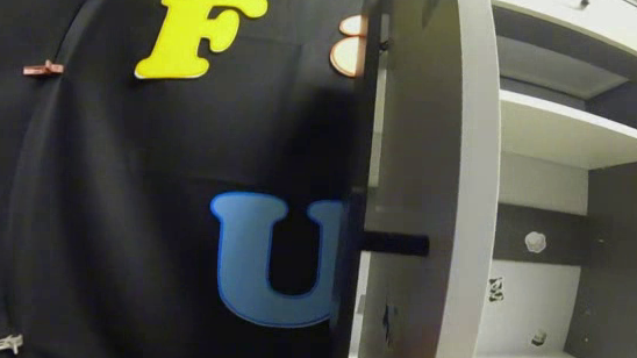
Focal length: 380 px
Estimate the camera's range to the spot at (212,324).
~44.2 centimeters

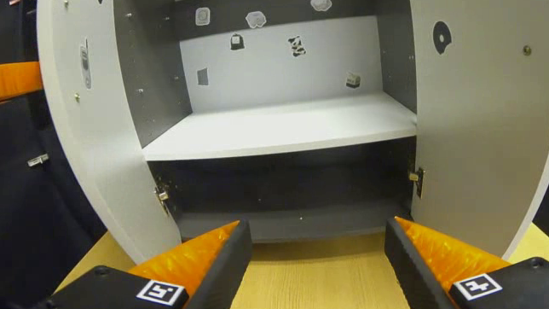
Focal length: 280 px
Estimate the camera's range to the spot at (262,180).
~72.6 centimeters

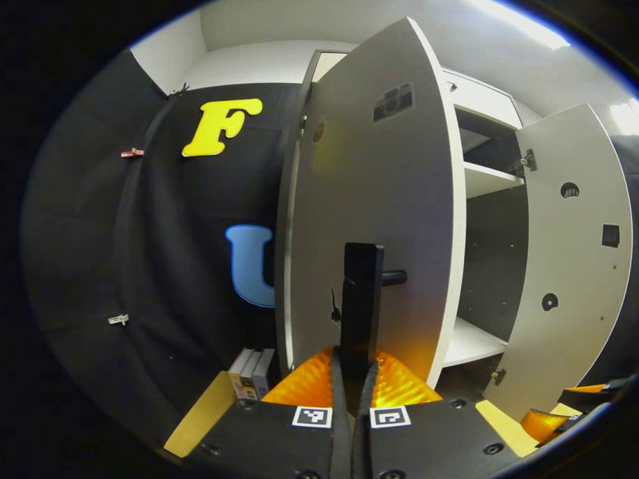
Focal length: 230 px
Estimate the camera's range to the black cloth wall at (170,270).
~44.8 centimeters

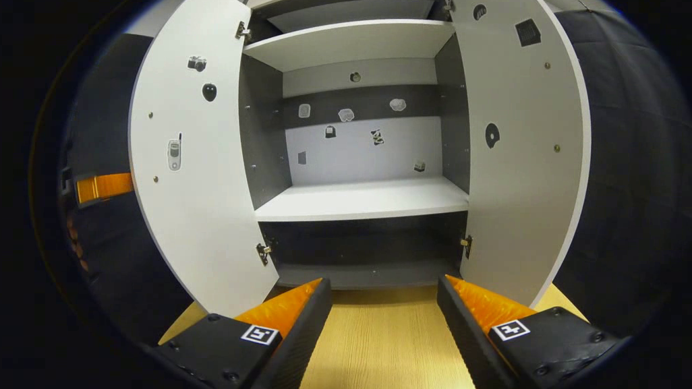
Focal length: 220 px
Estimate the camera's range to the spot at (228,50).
~31.2 centimeters

